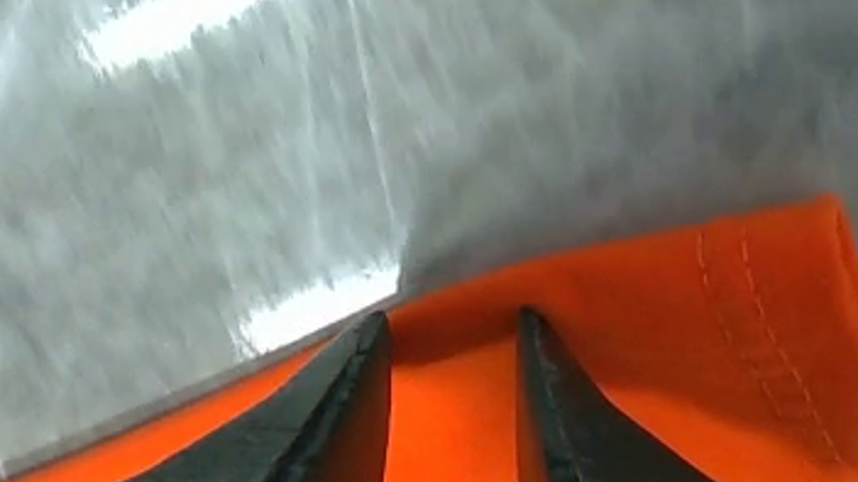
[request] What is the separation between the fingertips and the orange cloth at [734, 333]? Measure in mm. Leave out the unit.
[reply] 43
